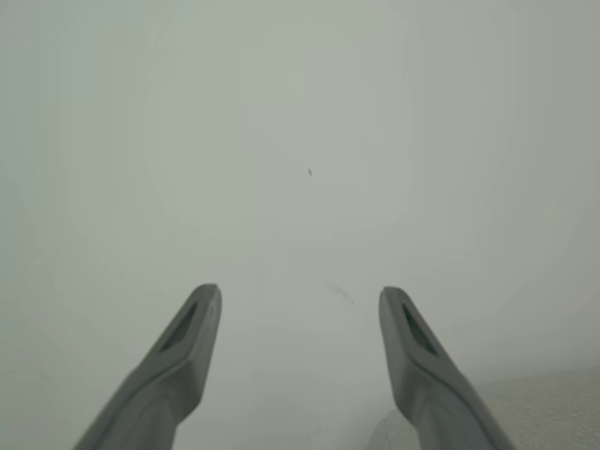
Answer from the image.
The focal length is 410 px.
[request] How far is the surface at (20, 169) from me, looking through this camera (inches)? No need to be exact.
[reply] 20 in
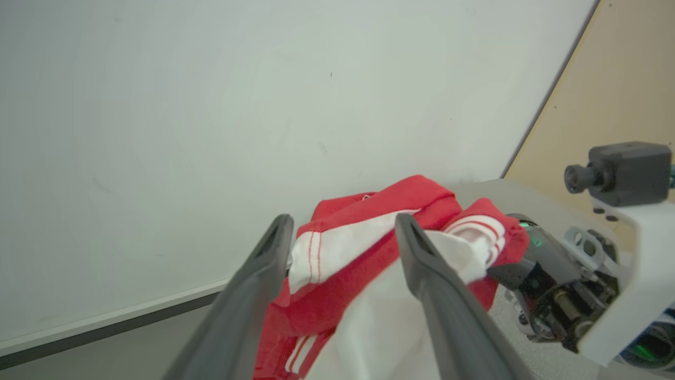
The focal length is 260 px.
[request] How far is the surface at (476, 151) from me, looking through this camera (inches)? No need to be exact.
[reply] 47 in
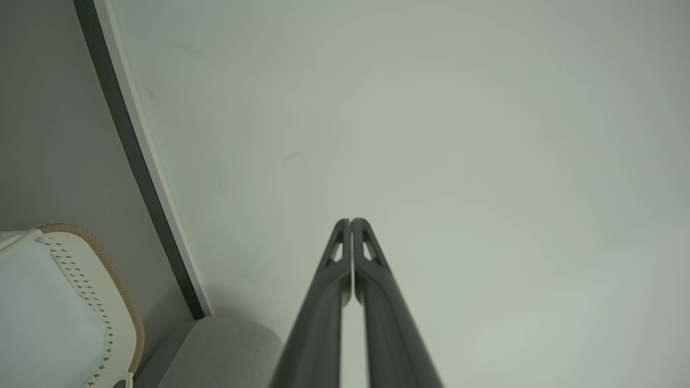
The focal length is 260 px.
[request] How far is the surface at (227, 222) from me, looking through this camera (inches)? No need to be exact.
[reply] 26 in
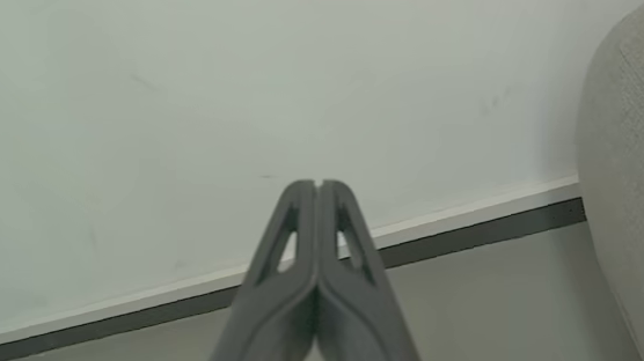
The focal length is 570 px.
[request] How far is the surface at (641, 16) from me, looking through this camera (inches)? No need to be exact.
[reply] 16 in
